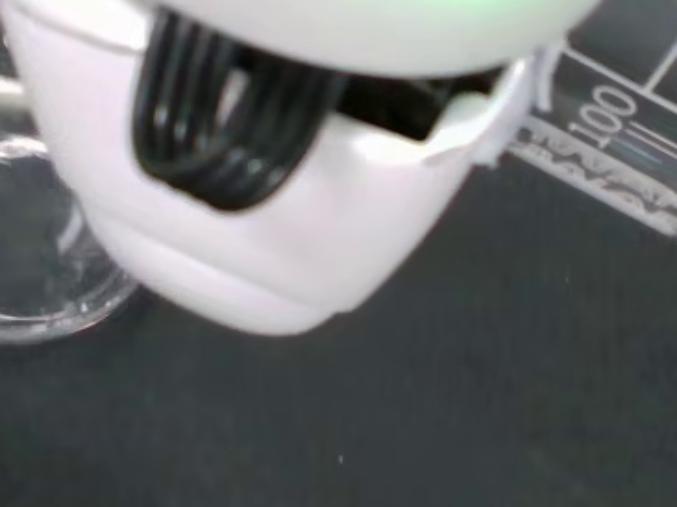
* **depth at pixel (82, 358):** 24 cm
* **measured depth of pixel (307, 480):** 24 cm
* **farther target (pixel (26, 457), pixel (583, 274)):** pixel (583, 274)
